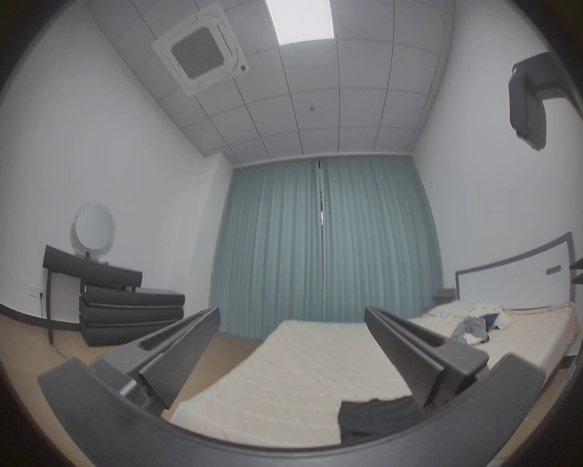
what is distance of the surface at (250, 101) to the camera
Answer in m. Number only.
1.612

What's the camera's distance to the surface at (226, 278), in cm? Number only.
218.3

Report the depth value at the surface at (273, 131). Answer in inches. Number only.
82.5

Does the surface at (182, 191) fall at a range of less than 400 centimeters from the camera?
Yes

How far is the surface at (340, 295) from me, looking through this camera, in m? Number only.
1.814

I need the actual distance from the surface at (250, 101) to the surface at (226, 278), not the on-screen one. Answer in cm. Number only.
243.3

